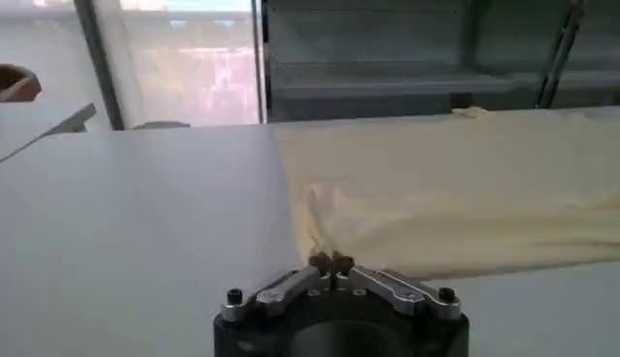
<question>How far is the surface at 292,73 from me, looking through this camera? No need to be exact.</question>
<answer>about 118 cm</answer>
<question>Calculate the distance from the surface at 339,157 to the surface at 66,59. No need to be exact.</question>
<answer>about 154 cm</answer>
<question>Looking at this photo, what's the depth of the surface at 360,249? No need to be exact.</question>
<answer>about 25 cm</answer>
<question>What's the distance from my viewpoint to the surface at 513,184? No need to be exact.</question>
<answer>about 34 cm</answer>
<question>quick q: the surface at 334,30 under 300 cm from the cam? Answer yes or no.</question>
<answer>yes</answer>
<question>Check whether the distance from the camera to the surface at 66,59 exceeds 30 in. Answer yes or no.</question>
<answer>yes</answer>
